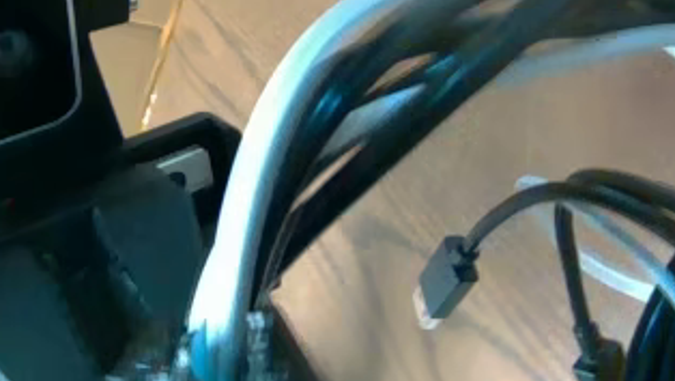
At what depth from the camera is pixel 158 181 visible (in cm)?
14.7

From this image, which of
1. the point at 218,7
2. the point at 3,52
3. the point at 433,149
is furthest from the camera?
the point at 218,7

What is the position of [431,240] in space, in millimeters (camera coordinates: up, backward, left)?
(-31, -476, -57)

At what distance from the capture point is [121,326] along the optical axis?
0.424 ft

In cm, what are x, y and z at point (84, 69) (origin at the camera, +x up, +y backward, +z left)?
(2.2, -12.3, 4.7)

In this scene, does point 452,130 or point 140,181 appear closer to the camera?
point 140,181

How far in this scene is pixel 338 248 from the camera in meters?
0.559

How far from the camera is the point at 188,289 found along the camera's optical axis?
5.14 inches

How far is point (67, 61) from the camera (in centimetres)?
11.9

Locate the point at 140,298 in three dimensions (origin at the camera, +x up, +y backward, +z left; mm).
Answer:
(-20, -127, 36)

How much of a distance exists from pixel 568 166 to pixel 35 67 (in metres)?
0.328

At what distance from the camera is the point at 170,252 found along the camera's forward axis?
134mm

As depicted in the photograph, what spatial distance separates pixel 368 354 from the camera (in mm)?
521

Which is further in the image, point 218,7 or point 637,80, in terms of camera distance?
point 218,7

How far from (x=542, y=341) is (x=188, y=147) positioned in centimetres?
28.9

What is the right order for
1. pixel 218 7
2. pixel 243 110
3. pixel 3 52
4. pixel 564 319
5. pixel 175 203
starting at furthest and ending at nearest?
pixel 218 7
pixel 243 110
pixel 564 319
pixel 175 203
pixel 3 52

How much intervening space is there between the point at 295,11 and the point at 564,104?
310 millimetres

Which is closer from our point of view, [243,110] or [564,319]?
[564,319]

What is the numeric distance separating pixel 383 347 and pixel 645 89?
0.795ft

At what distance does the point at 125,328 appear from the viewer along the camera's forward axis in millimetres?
129

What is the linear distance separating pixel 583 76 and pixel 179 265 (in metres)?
0.311

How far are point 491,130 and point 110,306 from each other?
34.2 cm

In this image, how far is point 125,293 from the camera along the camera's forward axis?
0.130 metres
